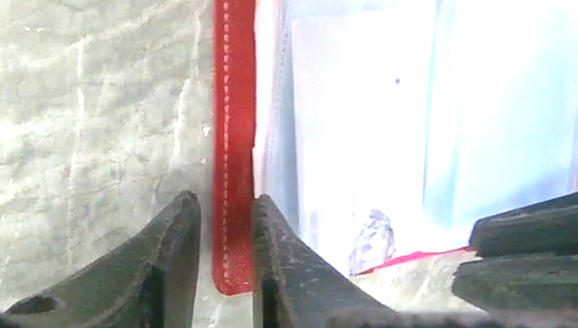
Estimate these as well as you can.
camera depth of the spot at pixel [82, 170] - 15.4 cm
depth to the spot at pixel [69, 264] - 15.9 cm
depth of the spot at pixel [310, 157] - 17.1 cm
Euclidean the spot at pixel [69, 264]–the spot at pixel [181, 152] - 4.6 cm
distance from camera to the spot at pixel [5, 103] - 14.1 cm
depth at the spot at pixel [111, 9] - 14.7 cm
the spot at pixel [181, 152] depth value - 16.6 cm
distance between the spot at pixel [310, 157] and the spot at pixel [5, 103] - 8.7 cm
